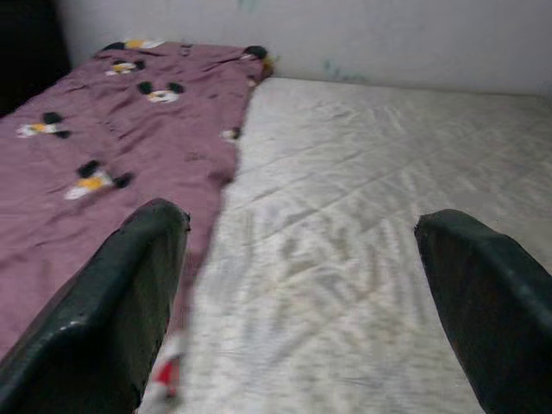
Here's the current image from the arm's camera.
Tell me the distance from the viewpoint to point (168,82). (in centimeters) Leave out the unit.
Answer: 108.8
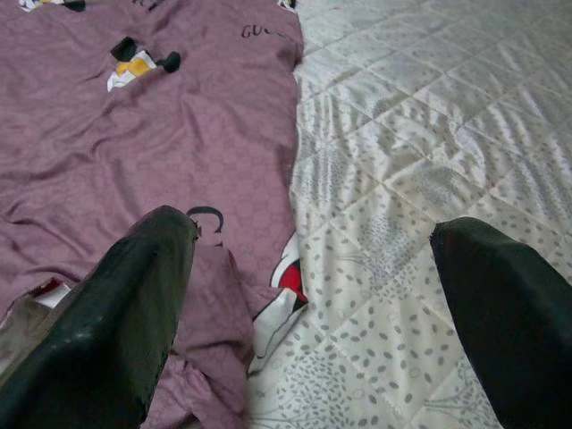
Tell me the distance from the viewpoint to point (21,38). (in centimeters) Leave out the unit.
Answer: 63.2
